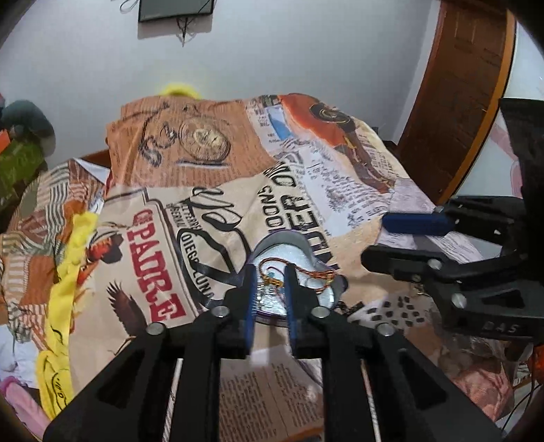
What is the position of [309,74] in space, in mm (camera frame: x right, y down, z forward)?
(259, -993, 1196)

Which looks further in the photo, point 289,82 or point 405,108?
point 405,108

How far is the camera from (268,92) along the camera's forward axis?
47.97 inches

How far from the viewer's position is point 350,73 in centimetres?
125.5

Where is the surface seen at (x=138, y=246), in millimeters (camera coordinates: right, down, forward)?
(-151, 29, 208)

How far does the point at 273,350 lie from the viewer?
0.17 metres

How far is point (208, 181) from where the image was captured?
407mm

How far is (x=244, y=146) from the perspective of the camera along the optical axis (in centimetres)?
51.7

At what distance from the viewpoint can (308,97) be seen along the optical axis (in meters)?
0.67

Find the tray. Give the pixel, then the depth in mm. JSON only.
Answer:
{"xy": [289, 242], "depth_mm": 236}

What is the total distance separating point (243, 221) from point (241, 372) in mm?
171

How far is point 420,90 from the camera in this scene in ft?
4.54

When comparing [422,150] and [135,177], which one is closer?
[135,177]

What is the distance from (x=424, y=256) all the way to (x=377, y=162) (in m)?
0.52

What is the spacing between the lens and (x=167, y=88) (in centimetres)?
95.5

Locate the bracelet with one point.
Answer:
(306, 275)

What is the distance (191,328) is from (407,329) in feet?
0.66

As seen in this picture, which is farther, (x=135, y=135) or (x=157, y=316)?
(x=135, y=135)

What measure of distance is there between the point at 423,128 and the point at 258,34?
5.456 feet
